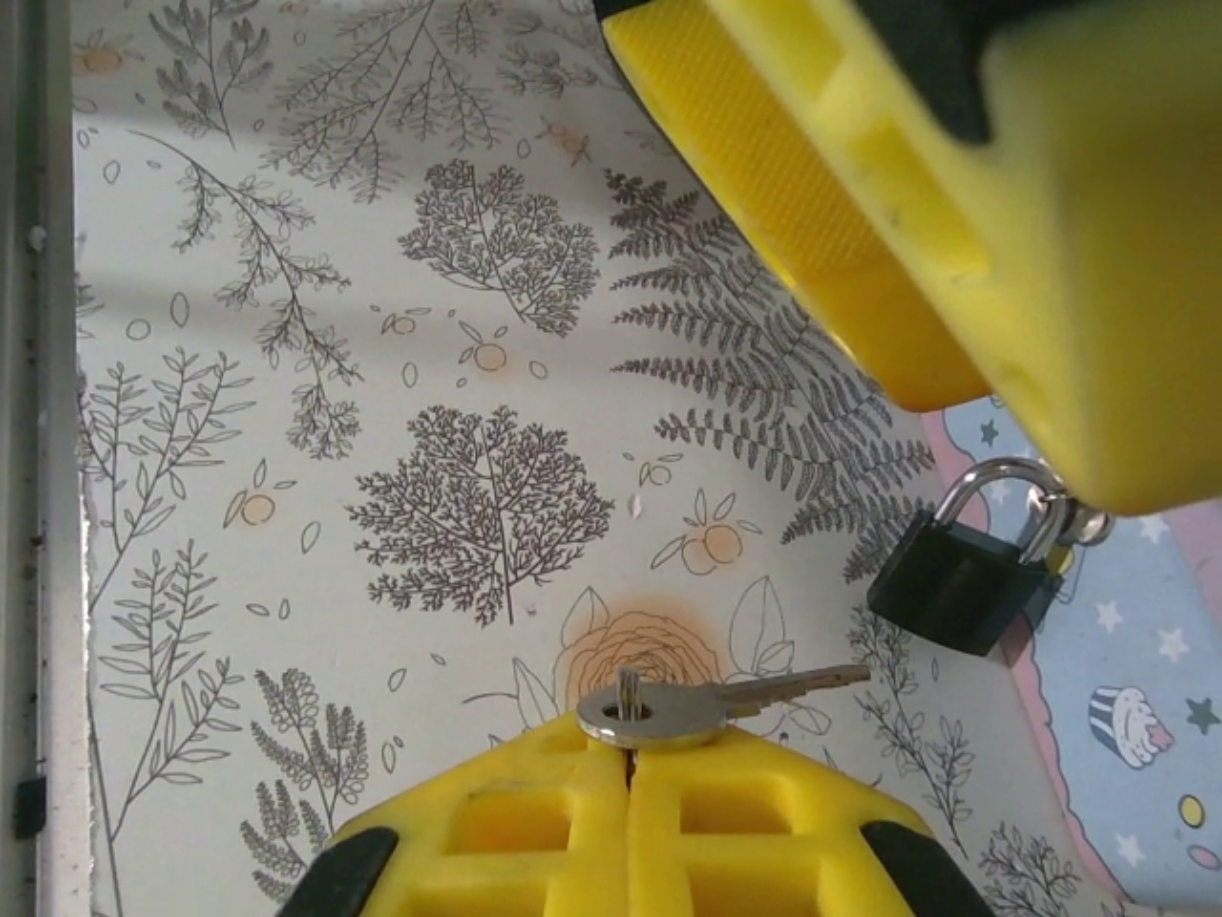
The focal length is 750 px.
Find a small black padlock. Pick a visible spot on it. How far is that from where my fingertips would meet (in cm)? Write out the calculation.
Where the fingertips would meet: at (626, 742), depth: about 9.3 cm
Small black padlock: at (965, 575), depth: about 17.5 cm
Forward = object depth - fingertip depth = 17.5 - 9.3 = 8.2 cm
Right of the fingertips: about 8.1 cm
Down from the fingertips: about -0.8 cm
Total distance = sqrt(forward^2 + right^2 + down^2) = sqrt(8.2^2 + 8.1^2 + (-0.8)^2) = 11.6 cm
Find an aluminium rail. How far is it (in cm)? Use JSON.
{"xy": [29, 480], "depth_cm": 17.1}
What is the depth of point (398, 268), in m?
0.218
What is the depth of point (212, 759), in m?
0.149
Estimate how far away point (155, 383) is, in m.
0.187
